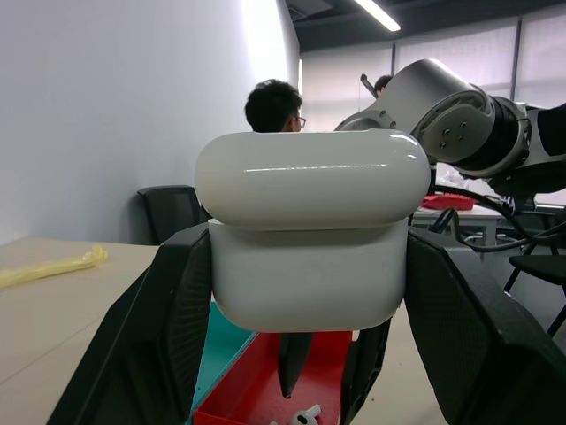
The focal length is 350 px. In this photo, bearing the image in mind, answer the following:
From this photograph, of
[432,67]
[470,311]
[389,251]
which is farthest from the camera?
[432,67]

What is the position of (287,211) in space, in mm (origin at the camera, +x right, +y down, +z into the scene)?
(1, -1, 78)

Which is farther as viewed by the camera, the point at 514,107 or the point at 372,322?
the point at 514,107

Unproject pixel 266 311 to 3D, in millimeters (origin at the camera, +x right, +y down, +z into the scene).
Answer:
(-4, 25, 88)

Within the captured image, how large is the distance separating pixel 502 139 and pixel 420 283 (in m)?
0.228

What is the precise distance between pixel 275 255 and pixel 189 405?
3.8 cm

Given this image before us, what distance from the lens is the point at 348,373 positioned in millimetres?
167

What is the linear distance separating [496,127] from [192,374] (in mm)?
266

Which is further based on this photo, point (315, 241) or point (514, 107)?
point (514, 107)

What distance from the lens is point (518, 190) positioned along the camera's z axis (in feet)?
0.963

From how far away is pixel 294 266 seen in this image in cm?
8.7

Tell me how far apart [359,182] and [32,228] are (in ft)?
3.242

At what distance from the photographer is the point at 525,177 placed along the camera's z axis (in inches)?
11.06

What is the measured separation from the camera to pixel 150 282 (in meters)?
0.069

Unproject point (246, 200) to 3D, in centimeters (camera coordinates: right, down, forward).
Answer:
(-0.8, -0.3, 7.7)

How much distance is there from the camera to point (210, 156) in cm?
8.0

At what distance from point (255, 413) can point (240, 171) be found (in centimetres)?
26.7

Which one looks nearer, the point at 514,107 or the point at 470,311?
the point at 470,311

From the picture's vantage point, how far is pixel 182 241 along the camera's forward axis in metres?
0.082

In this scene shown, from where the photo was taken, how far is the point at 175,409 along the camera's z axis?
0.069 m

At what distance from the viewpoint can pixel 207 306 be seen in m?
0.086

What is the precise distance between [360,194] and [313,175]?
0.011m

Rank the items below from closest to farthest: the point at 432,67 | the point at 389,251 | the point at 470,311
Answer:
the point at 470,311 → the point at 389,251 → the point at 432,67
